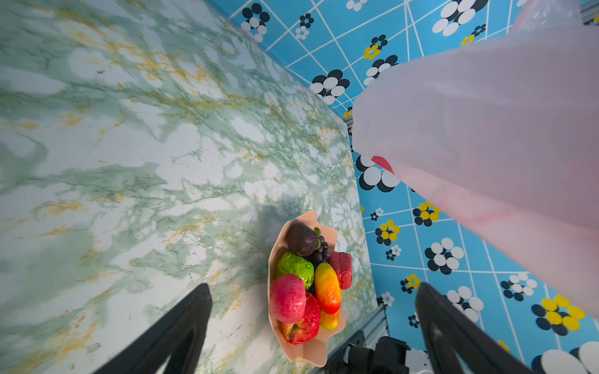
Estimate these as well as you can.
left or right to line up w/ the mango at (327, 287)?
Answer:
right
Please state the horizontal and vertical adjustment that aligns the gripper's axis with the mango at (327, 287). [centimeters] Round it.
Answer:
3 to the right and 25 down
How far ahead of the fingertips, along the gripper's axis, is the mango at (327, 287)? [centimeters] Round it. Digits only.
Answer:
19
